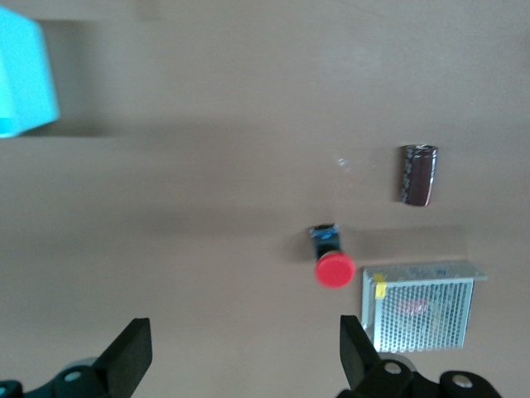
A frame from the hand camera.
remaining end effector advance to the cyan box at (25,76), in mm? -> Around 136 mm to go.
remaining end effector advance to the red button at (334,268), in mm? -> Around 143 mm to go.
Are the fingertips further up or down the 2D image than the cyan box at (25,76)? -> The fingertips are further down in the 2D image.
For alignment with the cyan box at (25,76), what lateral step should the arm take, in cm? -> It comes to 20.7 cm to the left.
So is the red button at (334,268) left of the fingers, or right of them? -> Right, no doubt.
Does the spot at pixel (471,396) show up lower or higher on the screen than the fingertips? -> The spot at pixel (471,396) is lower in the picture.
